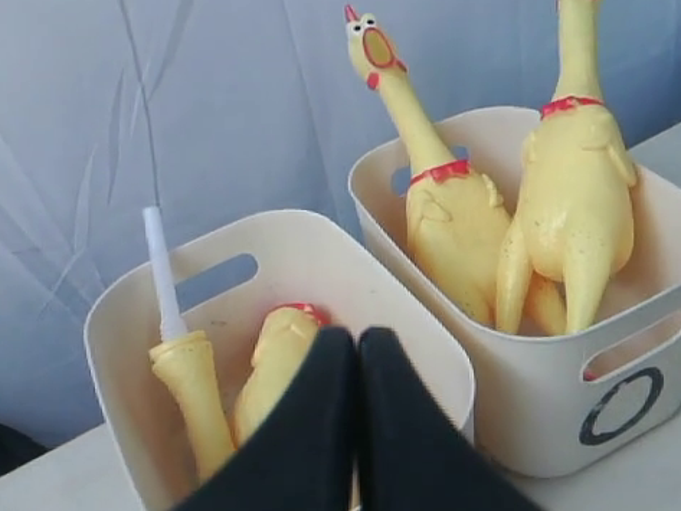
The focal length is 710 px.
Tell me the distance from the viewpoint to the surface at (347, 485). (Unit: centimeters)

approx. 7.9 cm

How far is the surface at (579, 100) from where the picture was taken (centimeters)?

approx. 49.2 cm

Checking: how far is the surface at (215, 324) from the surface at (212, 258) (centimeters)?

approx. 5.7 cm

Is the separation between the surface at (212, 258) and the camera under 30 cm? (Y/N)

N

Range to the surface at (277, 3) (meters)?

approx. 0.599 m

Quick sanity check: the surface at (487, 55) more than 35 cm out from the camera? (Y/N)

Y

